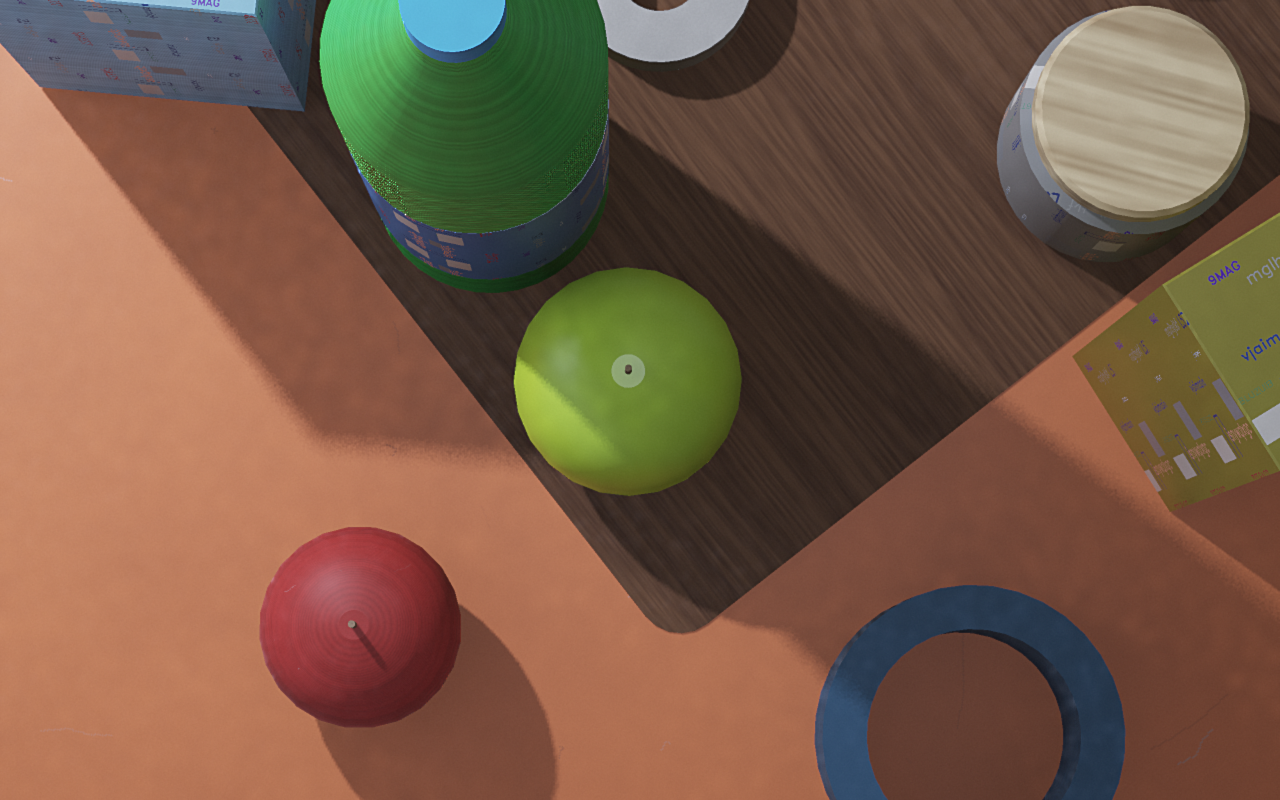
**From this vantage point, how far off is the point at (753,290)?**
4.1 feet

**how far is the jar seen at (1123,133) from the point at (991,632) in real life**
0.6 feet

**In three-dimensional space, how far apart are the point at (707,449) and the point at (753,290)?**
0.3 feet

